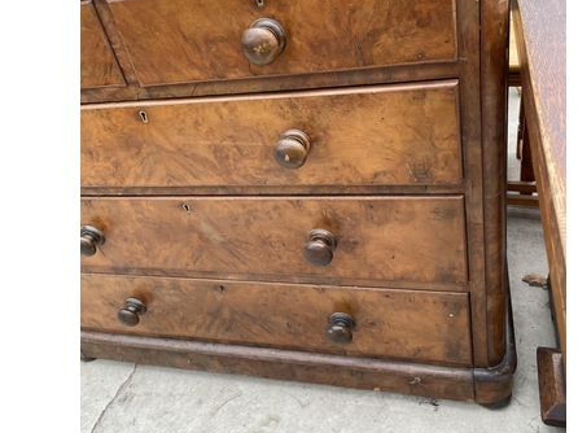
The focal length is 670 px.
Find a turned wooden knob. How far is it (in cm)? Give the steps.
Pixel: (263, 42)
Edges: (250, 61), (276, 22)
Span in the image = √((276 - 250)² + (61 - 22)²) = 47 px
Physical span ≈ 5.5 cm
Distance from the camera = focal length × physical span / span in the image = 670 × 5.5 / 47 = 78.4 cm
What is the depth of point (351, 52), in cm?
81.6
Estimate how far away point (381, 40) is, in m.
0.80
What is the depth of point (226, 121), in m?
0.92
